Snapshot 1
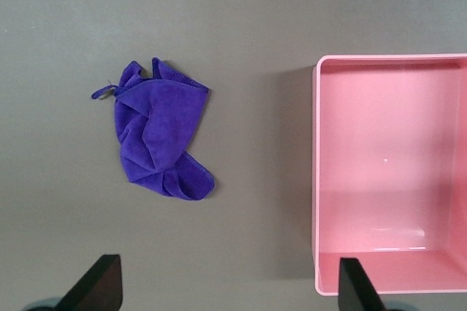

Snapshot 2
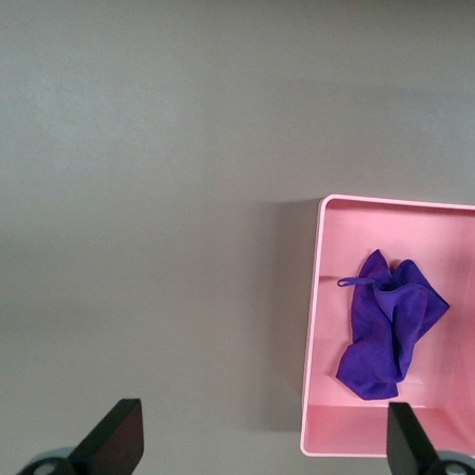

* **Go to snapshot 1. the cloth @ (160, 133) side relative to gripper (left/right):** left
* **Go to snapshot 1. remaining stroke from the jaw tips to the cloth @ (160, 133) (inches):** 15
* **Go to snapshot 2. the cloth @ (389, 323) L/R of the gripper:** right
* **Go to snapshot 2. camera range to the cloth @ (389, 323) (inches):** 21
